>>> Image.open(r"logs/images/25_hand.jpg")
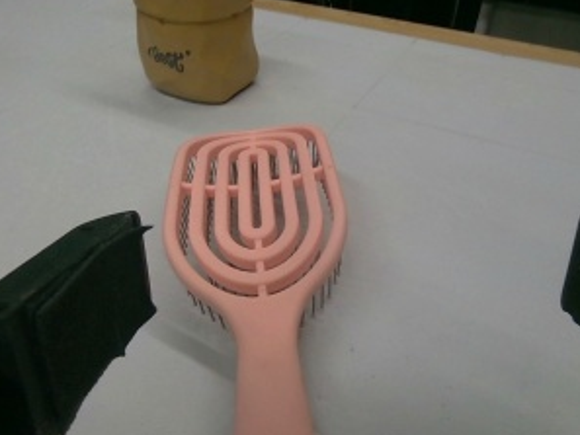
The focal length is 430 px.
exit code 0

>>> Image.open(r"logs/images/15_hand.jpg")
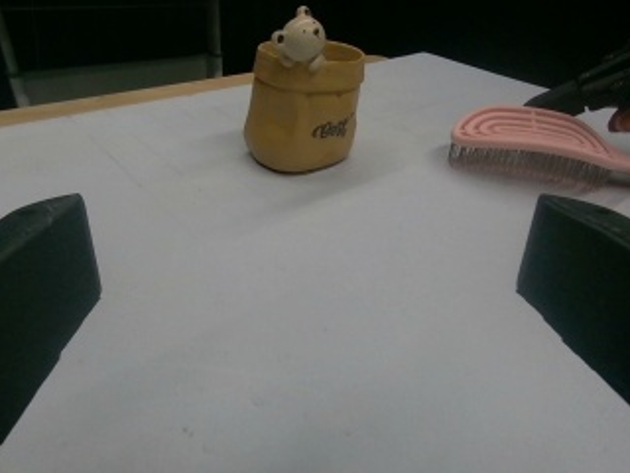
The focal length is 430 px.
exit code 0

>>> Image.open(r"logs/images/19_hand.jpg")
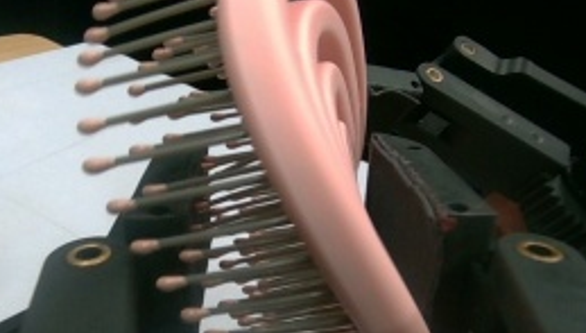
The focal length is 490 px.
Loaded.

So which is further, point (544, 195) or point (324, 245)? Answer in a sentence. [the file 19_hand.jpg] Comparing point (544, 195) with point (324, 245), the object at greater depth is point (544, 195).
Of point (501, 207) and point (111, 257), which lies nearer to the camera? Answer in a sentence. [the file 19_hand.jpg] Of point (111, 257) and point (501, 207), the one nearer the lens is point (111, 257).
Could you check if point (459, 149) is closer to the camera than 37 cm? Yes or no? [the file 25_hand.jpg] yes
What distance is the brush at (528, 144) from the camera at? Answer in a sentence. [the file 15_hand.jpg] From the lens, the brush at (528, 144) is about 31.9 cm away.
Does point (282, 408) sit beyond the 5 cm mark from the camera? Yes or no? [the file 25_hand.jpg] yes
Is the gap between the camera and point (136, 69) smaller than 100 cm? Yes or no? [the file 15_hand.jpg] no
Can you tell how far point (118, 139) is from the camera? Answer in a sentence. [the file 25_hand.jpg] Point (118, 139) lies at roughly 27.8 cm from the camera.
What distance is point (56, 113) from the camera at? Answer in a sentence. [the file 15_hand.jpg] The camera is separated from point (56, 113) by 40.9 cm.
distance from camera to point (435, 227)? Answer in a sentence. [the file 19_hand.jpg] Measured from the camera, point (435, 227) is 7.5 cm away.
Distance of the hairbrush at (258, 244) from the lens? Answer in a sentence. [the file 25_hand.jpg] The hairbrush at (258, 244) lies at roughly 16.4 cm from the camera.
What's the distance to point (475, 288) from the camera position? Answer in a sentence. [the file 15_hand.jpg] The range from the camera to point (475, 288) is 22.8 cm.
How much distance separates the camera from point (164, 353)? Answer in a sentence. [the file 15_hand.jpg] The camera sees point (164, 353) at a depth of 17.3 cm.
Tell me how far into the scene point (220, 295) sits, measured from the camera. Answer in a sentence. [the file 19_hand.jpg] Along the camera's viewing axis, point (220, 295) is 29.2 cm out.
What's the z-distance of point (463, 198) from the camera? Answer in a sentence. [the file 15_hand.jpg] The depth of point (463, 198) is 30.9 cm.
